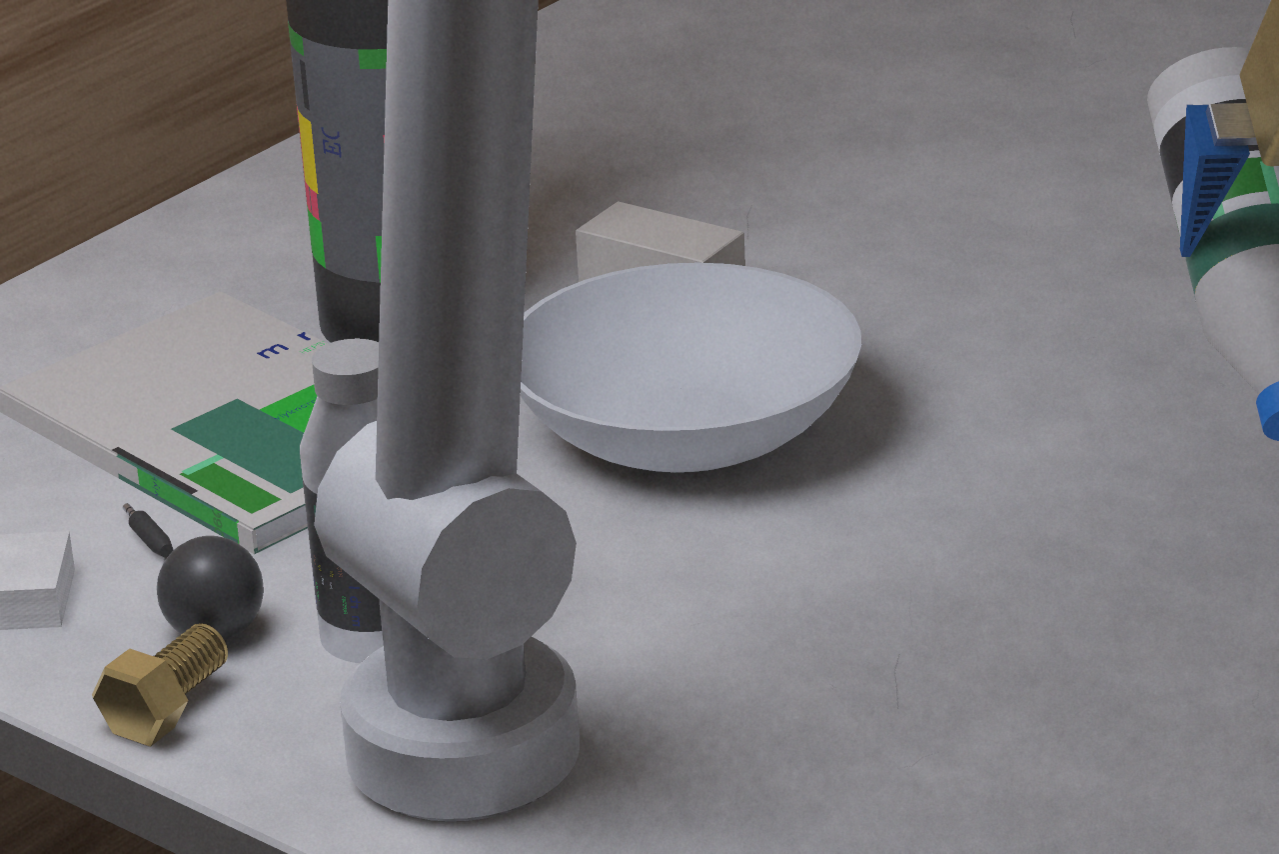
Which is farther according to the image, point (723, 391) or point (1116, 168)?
point (1116, 168)

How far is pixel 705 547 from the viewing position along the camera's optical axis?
4.823 ft

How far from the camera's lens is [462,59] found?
3.902 ft

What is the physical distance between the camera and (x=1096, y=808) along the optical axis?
1295 millimetres

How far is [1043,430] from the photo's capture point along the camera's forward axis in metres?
1.54

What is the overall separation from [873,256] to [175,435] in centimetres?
36.1

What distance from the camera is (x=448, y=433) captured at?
49.13 inches

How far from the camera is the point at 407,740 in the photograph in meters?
1.29

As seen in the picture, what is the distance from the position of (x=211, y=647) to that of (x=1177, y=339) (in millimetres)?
489

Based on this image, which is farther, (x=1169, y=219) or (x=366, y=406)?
(x=1169, y=219)

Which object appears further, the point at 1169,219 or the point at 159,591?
the point at 1169,219

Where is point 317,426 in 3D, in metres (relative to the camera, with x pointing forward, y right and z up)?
(1.367, -0.125, 0.000)

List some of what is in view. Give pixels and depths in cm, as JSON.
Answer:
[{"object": "ball", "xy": [210, 586], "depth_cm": 139.7}, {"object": "bolt", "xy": [157, 684], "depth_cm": 135.0}]

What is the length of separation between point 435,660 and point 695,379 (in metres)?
0.33

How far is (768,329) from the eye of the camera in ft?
5.22

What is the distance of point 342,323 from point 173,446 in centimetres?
12.6

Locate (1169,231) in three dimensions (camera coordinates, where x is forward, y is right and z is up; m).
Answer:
(1.708, 0.257, 0.095)

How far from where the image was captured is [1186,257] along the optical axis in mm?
1492
